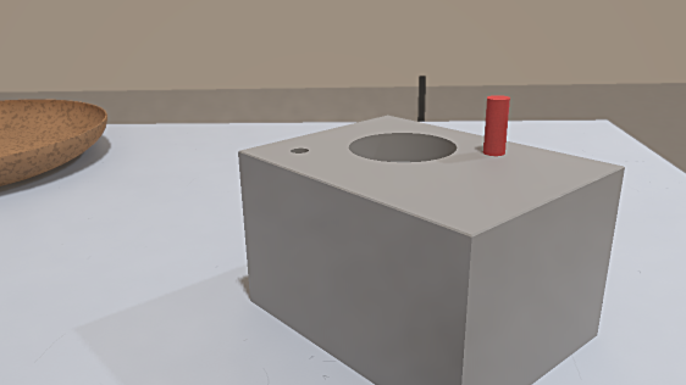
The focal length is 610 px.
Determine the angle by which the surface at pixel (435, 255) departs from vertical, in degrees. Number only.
0
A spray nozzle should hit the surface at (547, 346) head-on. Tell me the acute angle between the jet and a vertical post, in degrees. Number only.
90
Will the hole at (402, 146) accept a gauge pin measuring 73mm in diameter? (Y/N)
N
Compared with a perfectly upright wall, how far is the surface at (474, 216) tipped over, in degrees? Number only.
90
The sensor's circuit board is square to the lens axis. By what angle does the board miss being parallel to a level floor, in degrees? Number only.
70
